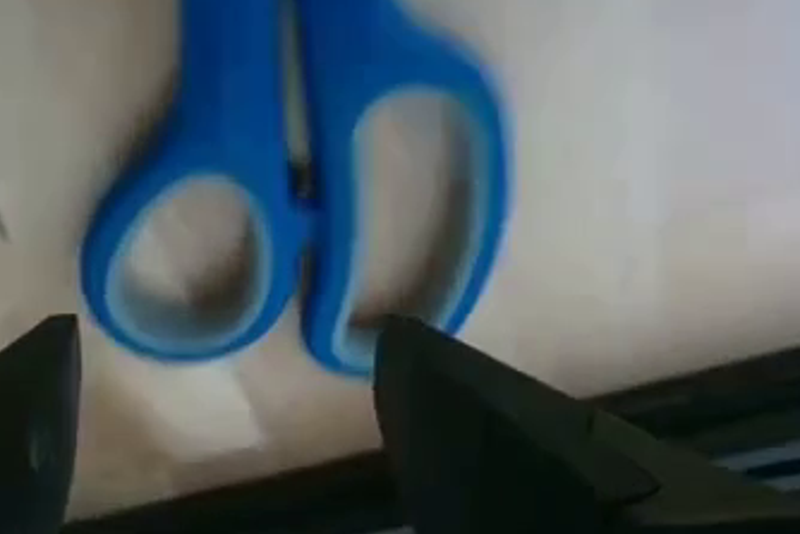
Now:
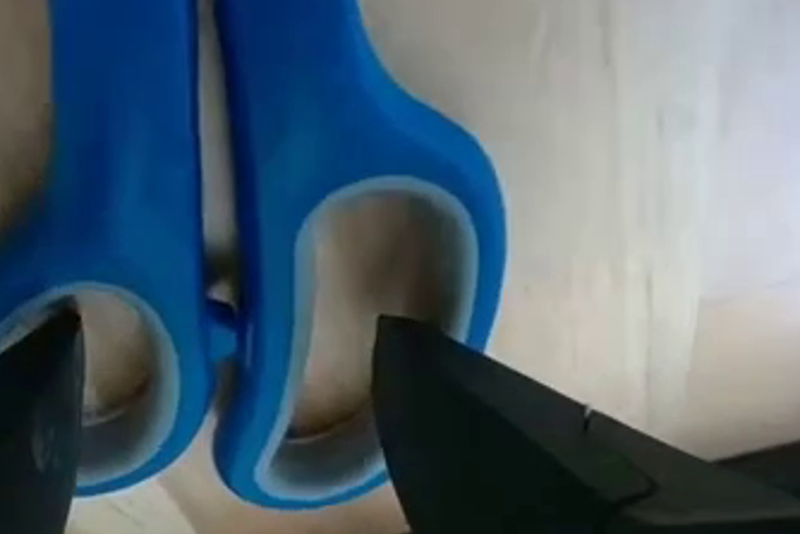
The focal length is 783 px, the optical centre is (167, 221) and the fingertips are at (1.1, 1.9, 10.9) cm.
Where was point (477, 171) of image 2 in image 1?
[480, 83]
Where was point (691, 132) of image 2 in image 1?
[638, 66]
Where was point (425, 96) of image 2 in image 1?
[441, 30]
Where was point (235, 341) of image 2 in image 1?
[312, 228]
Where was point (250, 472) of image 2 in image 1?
[328, 343]
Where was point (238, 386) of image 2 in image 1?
[316, 269]
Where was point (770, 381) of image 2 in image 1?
[738, 289]
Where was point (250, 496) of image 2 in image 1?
[331, 364]
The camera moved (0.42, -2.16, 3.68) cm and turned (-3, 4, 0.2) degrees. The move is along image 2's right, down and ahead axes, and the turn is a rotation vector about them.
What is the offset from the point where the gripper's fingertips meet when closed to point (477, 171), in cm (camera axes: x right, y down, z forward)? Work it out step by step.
In image 1: (480, 83)
Lens distortion: small
Without the rotation = (480, 83) rotated by (3, -4, -0.2) degrees = (421, 43)
Disparity in y = 43 - 171 = -128 px
Pixels from centre = 43 - 221 = -178 px
Depth = (focal length · move down - pixels from centre · move ahead) / disparity = (783 · (-2.16) - (-178) · 3.68) / (-128) = (-1691.28 - (-655.04)) / (-128) = -1036.24 / (-128) = 8.1 cm
Right of the camera = (x - centre x) · depth / focal length = (477 - 167) · 8.1 / 783 = 3.2 cm
Down from the camera = (y - centre y) · depth / focal length = (171 - 221) · 8.1 / 783 = -0.5 cm
From the fingertips = (right, down, depth) - fingertips = (3.2, -0.5, 8.1) - (1.1, 1.9, 10.9) = (2.1, -2.4, -2.8) cm
If I closed now, would that point be between the fingertips? no
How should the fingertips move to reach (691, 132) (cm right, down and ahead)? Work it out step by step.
In image 1: (638, 66)
Lens distortion: small
Without the rotation = (638, 66) rotated by (3, -4, -0.2) degrees = (571, 28)
Disparity in x = 571 - 691 = -120 px
Pixels from centre = 571 - 167 = 404 px
Depth = (focal length · move right - pixels from centre · move ahead) / disparity = (783 · 0.42 - 404 · 3.68) / (-120) = (328.86 - 1486.72) / (-120) = -1157.86 / (-120) = 9.6 cm
Right of the camera = (x - centre x) · depth / focal length = (691 - 167) · 9.6 / 783 = 6.4 cm
Down from the camera = (y - centre y) · depth / focal length = (132 - 221) · 9.6 / 783 = -1.1 cm
From the fingertips = (right, down, depth) - fingertips = (6.4, -1.1, 9.6) - (1.1, 1.9, 10.9) = (5.3, -3.0, -1.3) cm
If I closed now, would that point be between the fingertips? no
